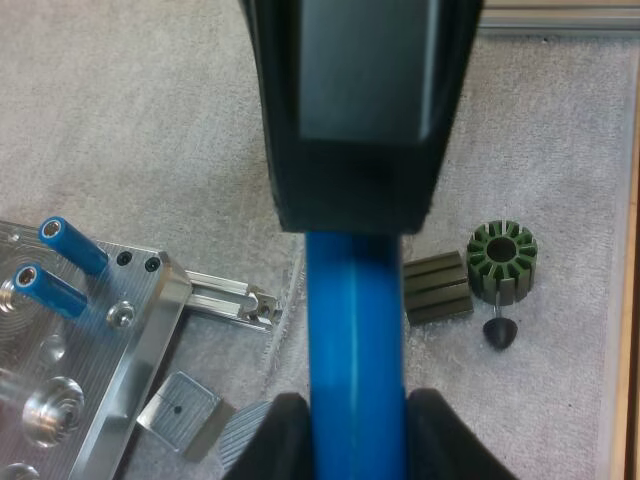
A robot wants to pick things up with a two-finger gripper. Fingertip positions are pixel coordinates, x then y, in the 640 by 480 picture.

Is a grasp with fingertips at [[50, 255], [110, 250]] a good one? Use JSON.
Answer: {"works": true}

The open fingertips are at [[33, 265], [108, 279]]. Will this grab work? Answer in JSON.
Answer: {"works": false, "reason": "blocked"}

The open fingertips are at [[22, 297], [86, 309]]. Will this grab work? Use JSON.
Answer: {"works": true}

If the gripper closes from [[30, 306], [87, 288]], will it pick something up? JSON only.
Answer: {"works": true}

